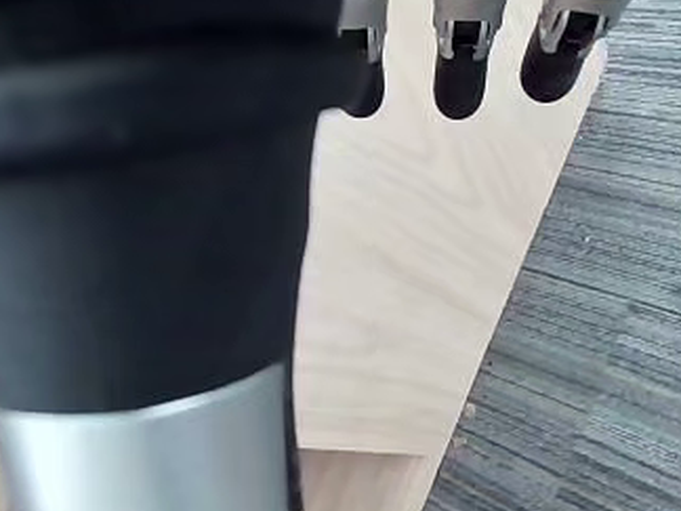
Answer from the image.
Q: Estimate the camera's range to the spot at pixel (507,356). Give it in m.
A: The depth is 0.654 m.
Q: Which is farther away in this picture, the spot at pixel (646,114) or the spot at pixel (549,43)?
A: The spot at pixel (646,114), by depth.
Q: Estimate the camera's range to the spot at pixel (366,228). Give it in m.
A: I'd say 0.428 m.
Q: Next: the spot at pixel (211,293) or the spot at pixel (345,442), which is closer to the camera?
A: That's the spot at pixel (211,293).
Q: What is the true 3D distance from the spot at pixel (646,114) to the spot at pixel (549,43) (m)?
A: Roughly 0.564 m.
